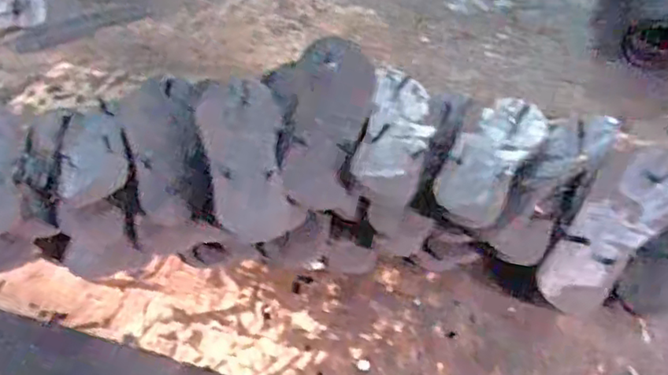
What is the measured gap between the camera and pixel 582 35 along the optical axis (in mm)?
1112

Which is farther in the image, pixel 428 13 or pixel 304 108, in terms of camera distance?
pixel 428 13

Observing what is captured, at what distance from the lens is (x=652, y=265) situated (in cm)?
65.9

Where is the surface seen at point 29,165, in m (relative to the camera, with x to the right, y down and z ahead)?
(-0.376, -0.028, 0.761)

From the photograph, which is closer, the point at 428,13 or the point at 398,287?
the point at 398,287

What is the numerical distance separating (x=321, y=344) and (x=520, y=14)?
2.645ft

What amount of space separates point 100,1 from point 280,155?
911 millimetres

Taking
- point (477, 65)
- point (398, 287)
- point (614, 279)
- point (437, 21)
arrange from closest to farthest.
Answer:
point (614, 279) → point (398, 287) → point (477, 65) → point (437, 21)

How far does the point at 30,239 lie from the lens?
0.786 meters

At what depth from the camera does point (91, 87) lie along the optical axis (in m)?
1.044

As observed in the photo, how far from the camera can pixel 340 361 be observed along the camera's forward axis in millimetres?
668

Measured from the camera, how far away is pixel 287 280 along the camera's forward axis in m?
0.760

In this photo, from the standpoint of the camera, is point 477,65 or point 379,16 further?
point 379,16

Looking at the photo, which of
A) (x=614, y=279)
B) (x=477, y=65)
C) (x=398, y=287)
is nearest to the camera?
(x=614, y=279)

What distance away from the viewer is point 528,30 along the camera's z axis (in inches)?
44.98

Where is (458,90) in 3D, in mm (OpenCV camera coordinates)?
(198, -154, 980)

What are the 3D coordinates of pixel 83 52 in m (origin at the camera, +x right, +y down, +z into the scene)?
(-0.458, -0.248, 1.131)

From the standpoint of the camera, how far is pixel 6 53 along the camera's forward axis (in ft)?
3.868

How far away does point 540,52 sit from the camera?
1076mm

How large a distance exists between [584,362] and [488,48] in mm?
640

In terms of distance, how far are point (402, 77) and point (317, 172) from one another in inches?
7.38

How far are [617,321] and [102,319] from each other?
1.916ft

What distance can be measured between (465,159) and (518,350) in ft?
0.686
